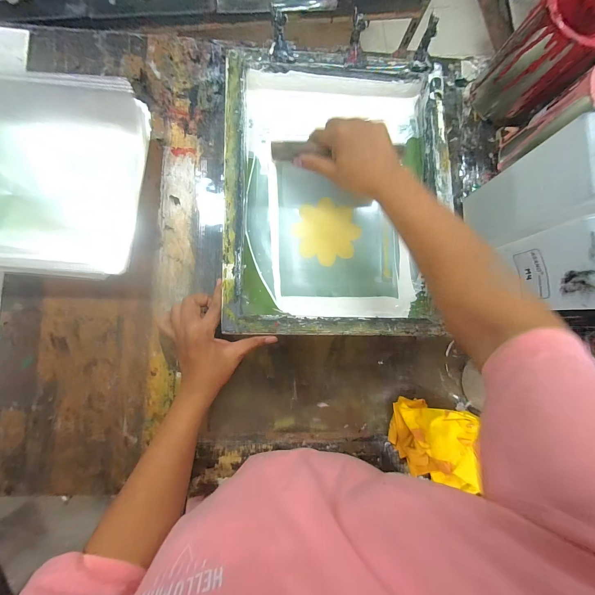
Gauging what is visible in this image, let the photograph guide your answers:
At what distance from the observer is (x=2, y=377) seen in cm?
38.7

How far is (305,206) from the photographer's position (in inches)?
16.83

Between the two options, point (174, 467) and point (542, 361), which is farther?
point (174, 467)

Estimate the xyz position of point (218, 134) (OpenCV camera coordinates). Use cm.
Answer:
(-13.5, -27.8, 44.0)

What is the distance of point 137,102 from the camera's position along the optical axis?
1.224 feet

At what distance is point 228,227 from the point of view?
0.379 metres

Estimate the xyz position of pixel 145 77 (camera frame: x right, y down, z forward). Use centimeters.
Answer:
(-25.8, -37.4, 44.1)

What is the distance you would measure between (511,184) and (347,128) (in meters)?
0.232

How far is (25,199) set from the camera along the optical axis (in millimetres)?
371

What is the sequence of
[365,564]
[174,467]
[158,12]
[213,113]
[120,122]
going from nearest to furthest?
[365,564] → [174,467] → [120,122] → [213,113] → [158,12]

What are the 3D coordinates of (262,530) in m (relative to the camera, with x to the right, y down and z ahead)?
(-0.031, 0.206, 0.229)

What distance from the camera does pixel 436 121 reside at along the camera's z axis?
41.7 centimetres

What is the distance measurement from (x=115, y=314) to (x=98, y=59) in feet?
1.429

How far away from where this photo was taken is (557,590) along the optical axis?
137mm

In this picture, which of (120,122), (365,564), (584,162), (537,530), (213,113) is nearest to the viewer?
(537,530)

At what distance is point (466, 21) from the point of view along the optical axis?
1411 mm

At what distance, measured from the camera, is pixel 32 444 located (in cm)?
38.1

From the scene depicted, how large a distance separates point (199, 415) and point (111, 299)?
23.0 cm

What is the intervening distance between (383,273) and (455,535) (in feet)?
1.048

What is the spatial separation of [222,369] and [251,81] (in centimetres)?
46.3

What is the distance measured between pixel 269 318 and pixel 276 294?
55mm

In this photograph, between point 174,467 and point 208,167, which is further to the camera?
point 208,167

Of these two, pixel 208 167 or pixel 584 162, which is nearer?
pixel 584 162
